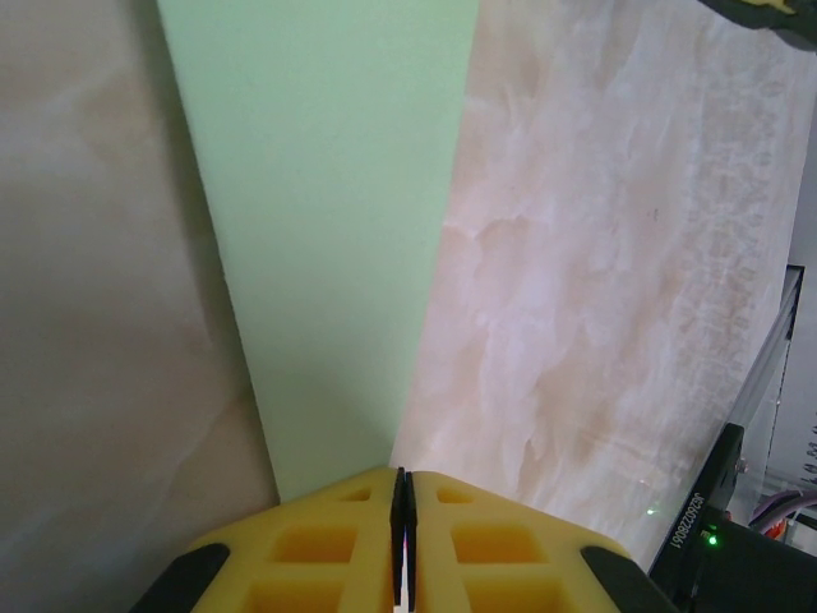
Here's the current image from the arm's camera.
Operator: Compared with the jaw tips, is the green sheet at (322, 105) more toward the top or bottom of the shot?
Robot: The green sheet at (322, 105) is nearer the top of the shot than the jaw tips.
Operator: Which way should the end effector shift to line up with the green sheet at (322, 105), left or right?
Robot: Confirmed: left.
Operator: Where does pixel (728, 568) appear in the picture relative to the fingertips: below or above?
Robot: Pixel (728, 568) appears below the fingertips in the picture.
